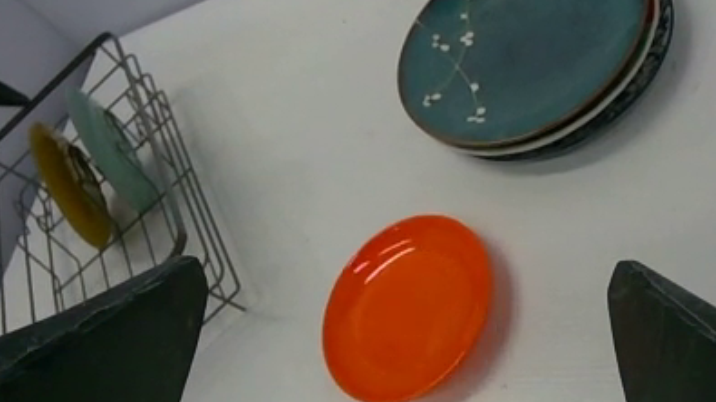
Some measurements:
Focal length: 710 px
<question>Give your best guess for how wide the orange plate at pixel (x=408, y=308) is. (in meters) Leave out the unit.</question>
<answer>0.153</answer>
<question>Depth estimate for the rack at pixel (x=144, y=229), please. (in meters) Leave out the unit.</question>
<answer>0.783</answer>
